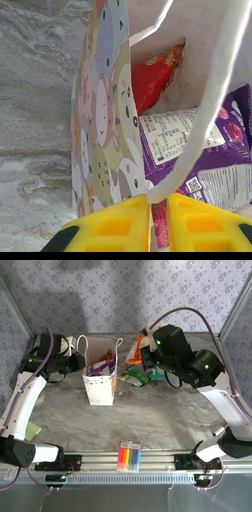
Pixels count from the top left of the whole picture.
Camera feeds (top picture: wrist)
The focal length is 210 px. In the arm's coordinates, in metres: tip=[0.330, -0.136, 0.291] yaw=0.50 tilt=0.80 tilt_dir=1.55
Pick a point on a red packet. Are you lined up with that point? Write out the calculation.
Red packet: at (152, 78)
Spot straight below the gripper: (81, 182)
Error right in the picture ≈ 0.039 m
Error up in the picture ≈ 0.109 m
Picture right, in the arm's axes = (cos(yaw), sin(yaw)) = (cos(0.50), sin(0.50)) = (0.878, 0.479)
Picture up, in the arm's axes = (-sin(yaw), cos(yaw)) = (-0.479, 0.878)
Move = error right × picture right + error up × picture up = 0.039 × (0.878, 0.479) + 0.109 × (-0.479, 0.878) = (-0.018, 0.114) m
Goal = tip + move = (0.330, -0.136) + (-0.018, 0.114) = (0.312, -0.022) m
Distance to move = √((-0.018)² + 0.114²) = 0.115 m
Lined up (within 0.02 m)? 0.115 ≥ 0.02, so no
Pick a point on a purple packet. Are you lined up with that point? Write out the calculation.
Purple packet: at (220, 157)
Spot straight below the gripper: (81, 182)
Error right in the picture ≈ 0.074 m
Error up in the picture ≈ 0.025 m
Picture right, in the arm's axes = (cos(yaw), sin(yaw)) = (cos(0.50), sin(0.50)) = (0.878, 0.479)
Picture up, in the arm's axes = (-sin(yaw), cos(yaw)) = (-0.479, 0.878)
Move = error right × picture right + error up × picture up = 0.074 × (0.878, 0.479) + 0.025 × (-0.479, 0.878) = (0.053, 0.057) m
Goal = tip + move = (0.330, -0.136) + (0.053, 0.057) = (0.383, -0.079) m
Distance to move = √(0.053² + 0.057²) = 0.078 m
Lined up (within 0.02 m)? 0.078 ≥ 0.02, so no
